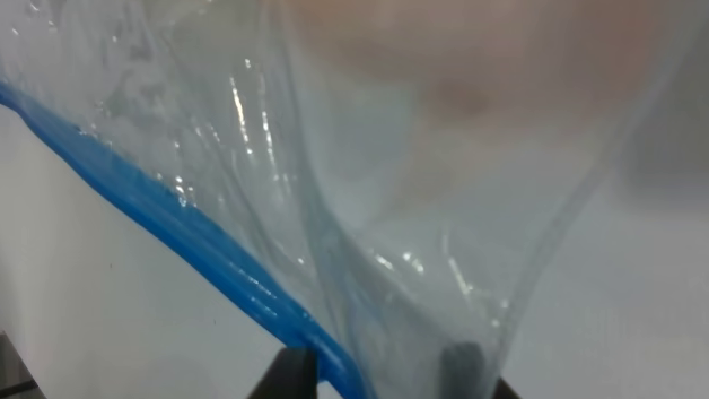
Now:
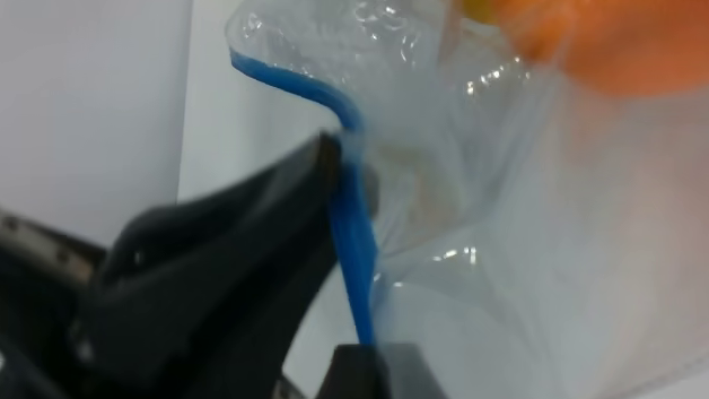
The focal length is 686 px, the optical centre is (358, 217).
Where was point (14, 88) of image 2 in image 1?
out of view
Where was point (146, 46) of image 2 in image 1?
out of view
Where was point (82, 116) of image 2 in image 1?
out of view
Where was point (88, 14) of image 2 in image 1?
out of view
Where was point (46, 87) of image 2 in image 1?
out of view
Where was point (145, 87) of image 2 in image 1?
out of view
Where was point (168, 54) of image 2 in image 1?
out of view
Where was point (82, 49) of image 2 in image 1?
out of view
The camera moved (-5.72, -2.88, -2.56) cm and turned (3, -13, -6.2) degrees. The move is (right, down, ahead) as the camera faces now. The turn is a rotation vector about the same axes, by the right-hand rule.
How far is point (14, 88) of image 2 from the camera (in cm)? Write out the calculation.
In image 1: out of view, so can't triangulate
Estimated depth ≈ 65.3 cm
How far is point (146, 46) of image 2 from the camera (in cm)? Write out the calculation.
In image 1: out of view, so can't triangulate
Estimated depth ≈ 67.8 cm
